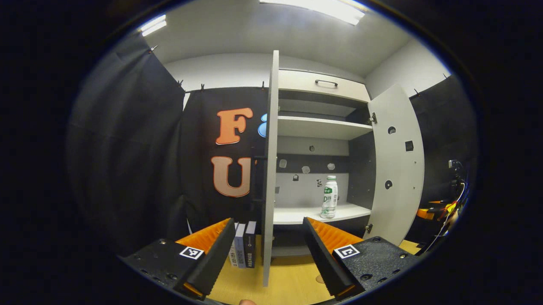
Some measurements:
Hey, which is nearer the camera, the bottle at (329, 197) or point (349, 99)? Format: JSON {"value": "bottle at (329, 197)"}
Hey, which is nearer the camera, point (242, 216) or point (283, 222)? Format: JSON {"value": "point (283, 222)"}
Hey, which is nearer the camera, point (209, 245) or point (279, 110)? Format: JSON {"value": "point (209, 245)"}
